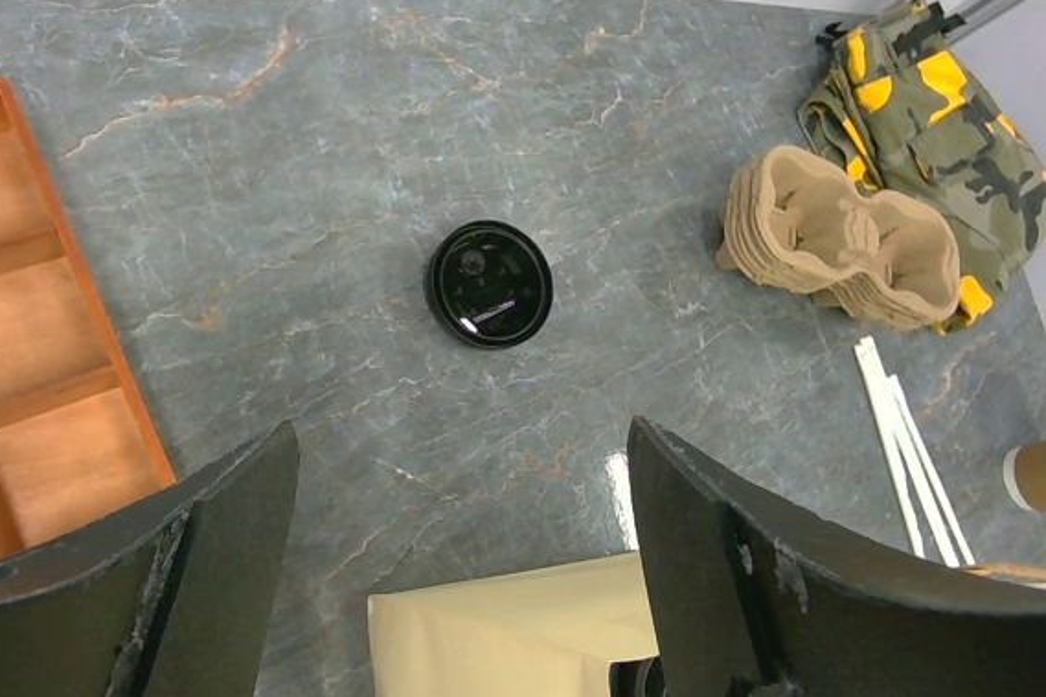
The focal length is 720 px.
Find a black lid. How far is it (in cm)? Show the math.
Position in the image: (488, 280)
Edge pixels: (445, 240), (536, 331)
Span in the image = sqrt((536 - 445)^2 + (331 - 240)^2) = 129 px
True span ≈ 8.9 cm
Depth = focal length * true span / span in the image = 720 * 8.9 / 129 = 49.7 cm
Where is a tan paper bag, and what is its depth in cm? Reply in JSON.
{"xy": [488, 666], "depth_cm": 27.2}
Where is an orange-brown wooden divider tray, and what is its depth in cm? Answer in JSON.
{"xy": [39, 445], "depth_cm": 39.8}
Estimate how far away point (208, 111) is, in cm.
48.2
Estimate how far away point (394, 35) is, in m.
0.549
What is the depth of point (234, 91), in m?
0.491
